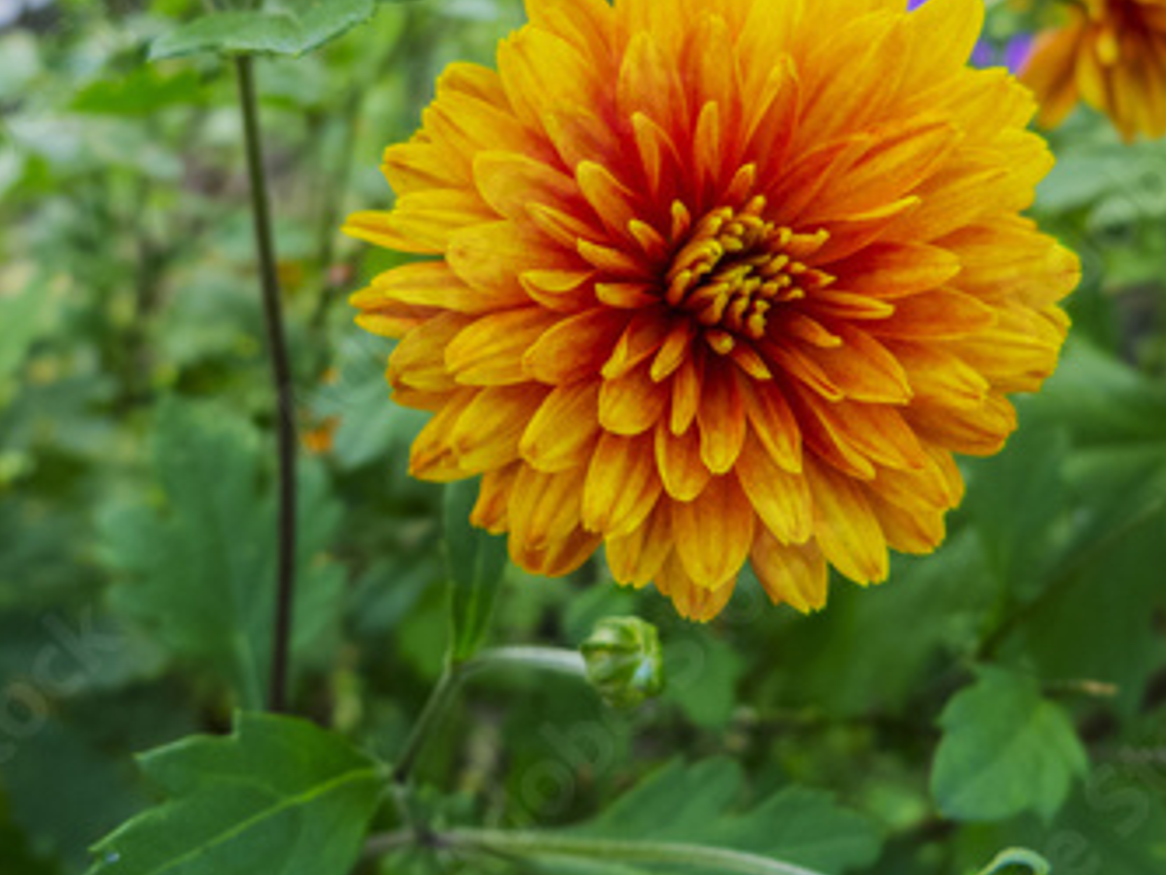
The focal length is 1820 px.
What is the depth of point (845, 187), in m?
0.16
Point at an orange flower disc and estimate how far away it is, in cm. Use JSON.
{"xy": [719, 264], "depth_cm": 16.4}
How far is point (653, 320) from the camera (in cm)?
16.1
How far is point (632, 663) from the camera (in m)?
0.16
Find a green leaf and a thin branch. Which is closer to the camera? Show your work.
Green leaf: at (236, 838), depth ≈ 17.3 cm
Thin branch: at (281, 393), depth ≈ 19.3 cm
Depths: 17.3 < 19.3
Closer: green leaf
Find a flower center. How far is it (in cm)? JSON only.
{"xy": [733, 271], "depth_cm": 16.0}
